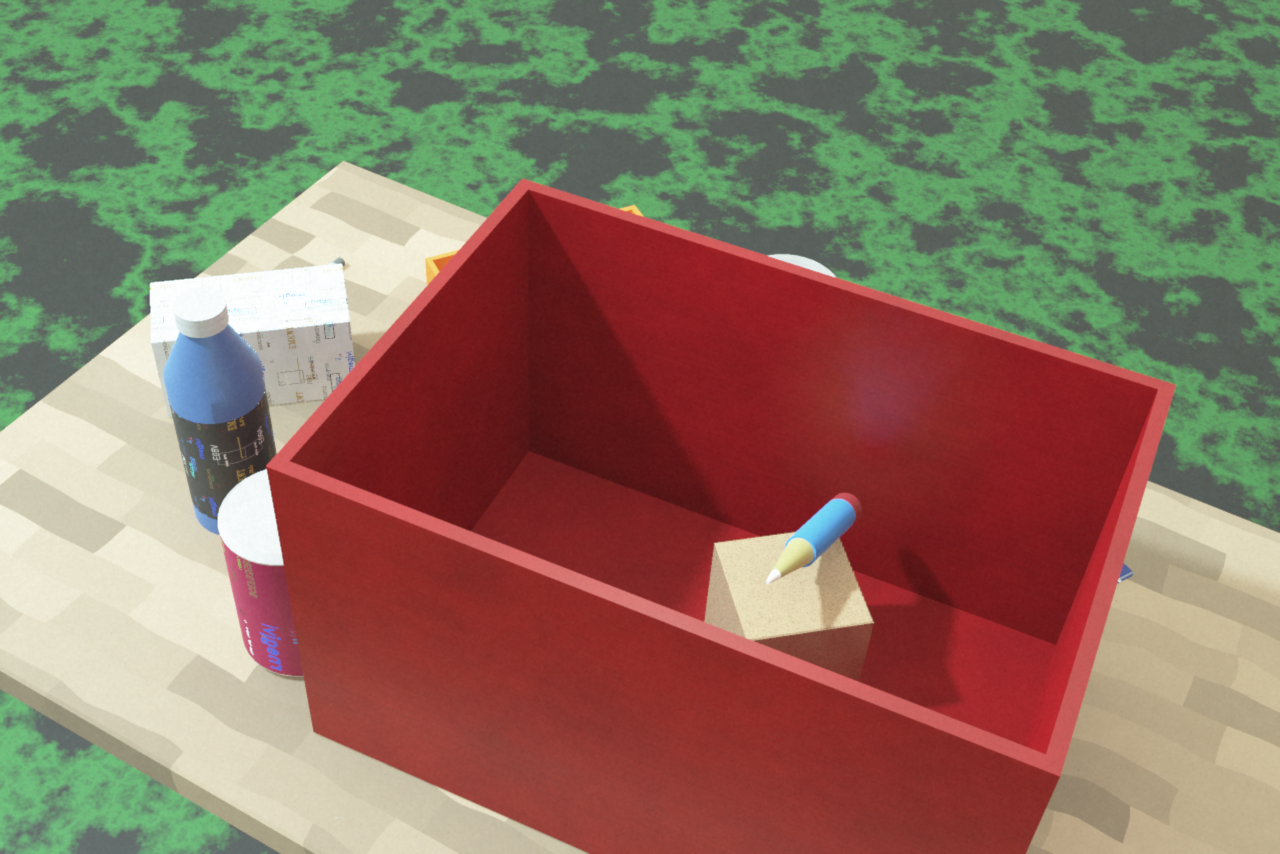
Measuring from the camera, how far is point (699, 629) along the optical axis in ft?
2.162

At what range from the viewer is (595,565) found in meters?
0.963

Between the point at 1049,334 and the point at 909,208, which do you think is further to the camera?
the point at 909,208

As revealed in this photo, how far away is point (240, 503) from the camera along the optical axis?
0.845 meters

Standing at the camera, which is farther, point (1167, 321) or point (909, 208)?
point (909, 208)

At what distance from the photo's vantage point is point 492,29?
2717 millimetres

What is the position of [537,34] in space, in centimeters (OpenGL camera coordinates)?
(-18.3, 70.0, -271.3)

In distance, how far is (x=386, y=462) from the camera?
821 mm

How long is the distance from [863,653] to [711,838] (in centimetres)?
16.0

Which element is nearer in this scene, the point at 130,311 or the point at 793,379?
the point at 793,379

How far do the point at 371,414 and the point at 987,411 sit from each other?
1.100 feet

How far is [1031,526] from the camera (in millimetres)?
882

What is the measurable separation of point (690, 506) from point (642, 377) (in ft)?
0.349

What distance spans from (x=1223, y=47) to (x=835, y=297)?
227.8cm

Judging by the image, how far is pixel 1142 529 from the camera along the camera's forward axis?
101.5 cm

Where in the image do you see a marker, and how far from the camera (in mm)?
[817, 535], 846 mm

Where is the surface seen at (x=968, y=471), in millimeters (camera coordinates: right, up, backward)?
(189, -26, -875)

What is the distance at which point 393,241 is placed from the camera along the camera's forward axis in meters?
1.193
